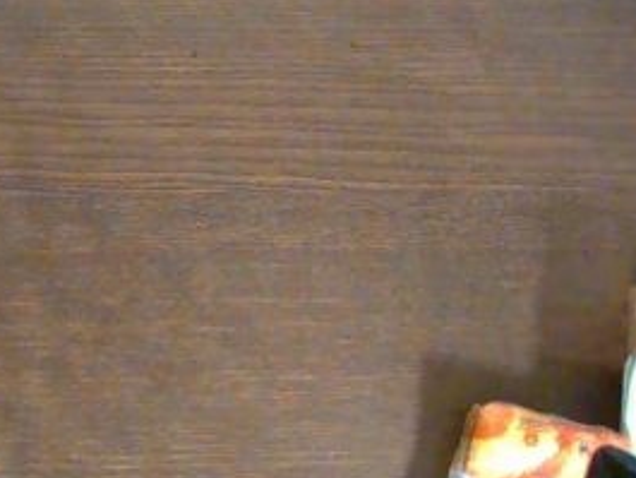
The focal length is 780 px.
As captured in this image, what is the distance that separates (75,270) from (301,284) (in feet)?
0.30

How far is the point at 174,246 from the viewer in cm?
31.0

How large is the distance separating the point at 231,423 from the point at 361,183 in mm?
109

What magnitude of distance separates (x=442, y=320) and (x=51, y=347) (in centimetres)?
15.4

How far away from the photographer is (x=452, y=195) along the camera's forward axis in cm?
32.9

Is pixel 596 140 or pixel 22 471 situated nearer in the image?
pixel 22 471

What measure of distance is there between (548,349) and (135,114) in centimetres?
19.0

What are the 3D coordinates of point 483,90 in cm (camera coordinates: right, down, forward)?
(6.8, -6.3, 34.1)

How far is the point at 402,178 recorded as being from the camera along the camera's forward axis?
1.076 ft

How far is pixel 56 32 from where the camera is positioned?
12.63 inches

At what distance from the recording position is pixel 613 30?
354mm

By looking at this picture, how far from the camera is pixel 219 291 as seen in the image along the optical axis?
30.8 centimetres

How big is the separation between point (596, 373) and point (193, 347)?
157mm

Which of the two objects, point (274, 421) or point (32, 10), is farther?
point (32, 10)

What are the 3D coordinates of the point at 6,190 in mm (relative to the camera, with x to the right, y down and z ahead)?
(-128, -20, 304)

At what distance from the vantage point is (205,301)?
1.006ft

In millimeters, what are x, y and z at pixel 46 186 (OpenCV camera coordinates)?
(-111, -22, 307)

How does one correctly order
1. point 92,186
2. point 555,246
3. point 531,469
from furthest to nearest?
point 555,246 → point 92,186 → point 531,469

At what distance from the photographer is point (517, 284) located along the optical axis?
32.5 centimetres

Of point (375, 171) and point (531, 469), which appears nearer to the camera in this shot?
point (531, 469)

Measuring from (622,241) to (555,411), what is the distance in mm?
75

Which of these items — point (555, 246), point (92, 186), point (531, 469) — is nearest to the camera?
point (531, 469)

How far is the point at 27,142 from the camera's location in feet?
1.02
